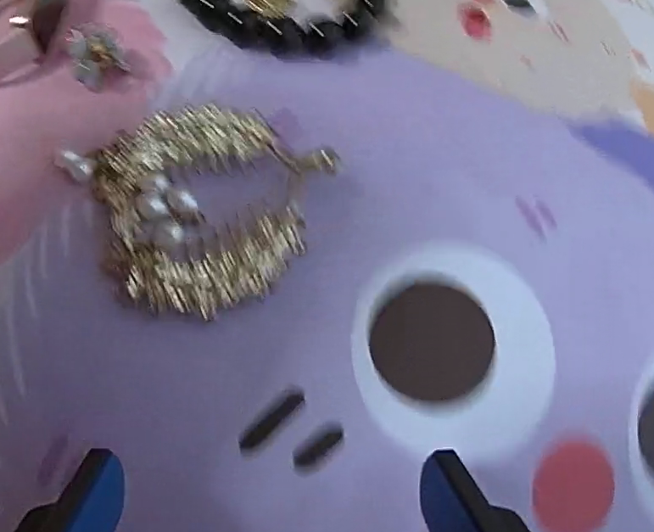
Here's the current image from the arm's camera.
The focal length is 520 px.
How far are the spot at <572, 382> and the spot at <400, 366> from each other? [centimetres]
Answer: 6.0 cm
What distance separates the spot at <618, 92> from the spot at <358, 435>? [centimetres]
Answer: 20.4 cm
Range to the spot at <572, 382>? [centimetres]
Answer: 15.3 cm
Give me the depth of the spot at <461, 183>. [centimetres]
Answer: 17.6 cm
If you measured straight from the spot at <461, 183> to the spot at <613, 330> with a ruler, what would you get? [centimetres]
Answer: 7.5 cm
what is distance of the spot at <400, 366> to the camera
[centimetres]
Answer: 14.7 cm
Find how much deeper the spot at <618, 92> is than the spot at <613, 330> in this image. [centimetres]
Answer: 5.2 cm
